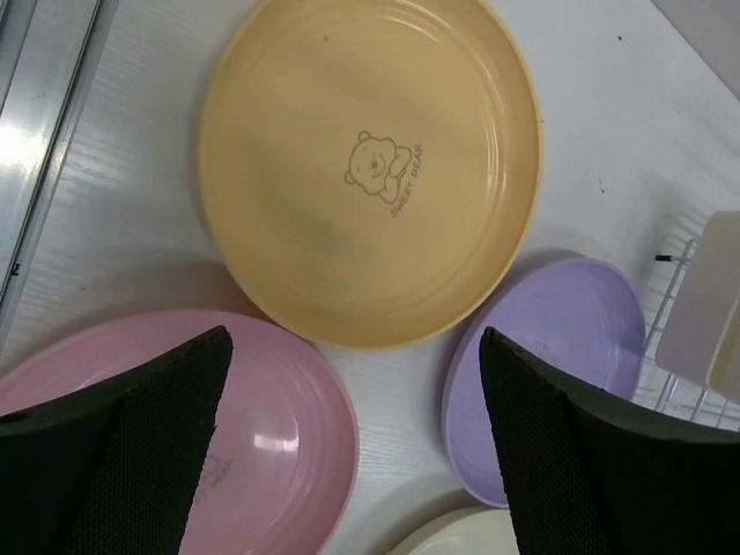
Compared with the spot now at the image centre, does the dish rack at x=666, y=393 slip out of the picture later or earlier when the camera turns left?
Earlier

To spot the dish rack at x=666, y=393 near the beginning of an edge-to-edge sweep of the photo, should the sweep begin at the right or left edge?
Right

